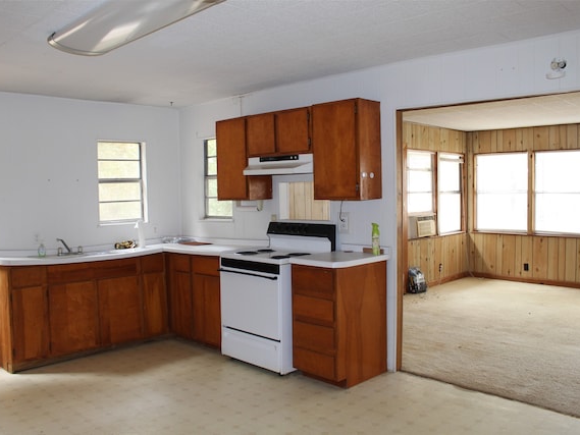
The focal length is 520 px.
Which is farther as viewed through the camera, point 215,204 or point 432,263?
point 432,263

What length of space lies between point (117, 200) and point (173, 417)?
9.38 feet

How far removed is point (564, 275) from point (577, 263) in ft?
0.87

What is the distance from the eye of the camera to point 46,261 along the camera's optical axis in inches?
173

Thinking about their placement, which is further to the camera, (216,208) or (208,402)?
(216,208)

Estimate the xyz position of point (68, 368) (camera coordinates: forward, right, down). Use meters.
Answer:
(4.41, -1.89, 1.29)

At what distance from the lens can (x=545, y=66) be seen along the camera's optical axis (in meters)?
3.40

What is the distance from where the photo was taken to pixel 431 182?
7.86 metres

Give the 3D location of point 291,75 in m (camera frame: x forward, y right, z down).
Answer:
(4.43, 0.01, -1.21)

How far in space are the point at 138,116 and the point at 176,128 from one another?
51cm

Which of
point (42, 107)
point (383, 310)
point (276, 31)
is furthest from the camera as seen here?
point (42, 107)

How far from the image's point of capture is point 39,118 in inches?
194

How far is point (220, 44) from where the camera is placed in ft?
11.1

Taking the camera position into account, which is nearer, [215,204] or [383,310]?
[383,310]

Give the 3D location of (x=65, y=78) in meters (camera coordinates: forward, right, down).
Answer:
(4.28, -1.86, -1.15)

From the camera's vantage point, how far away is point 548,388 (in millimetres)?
3792

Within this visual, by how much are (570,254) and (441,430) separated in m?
5.50

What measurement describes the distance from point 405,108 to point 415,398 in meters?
2.17

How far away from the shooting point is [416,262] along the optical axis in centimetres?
747

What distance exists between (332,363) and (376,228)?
1.11m

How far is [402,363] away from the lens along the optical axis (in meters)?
4.33

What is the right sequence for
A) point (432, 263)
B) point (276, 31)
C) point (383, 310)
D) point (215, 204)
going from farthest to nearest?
point (432, 263), point (215, 204), point (383, 310), point (276, 31)

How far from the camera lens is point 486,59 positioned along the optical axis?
3642mm
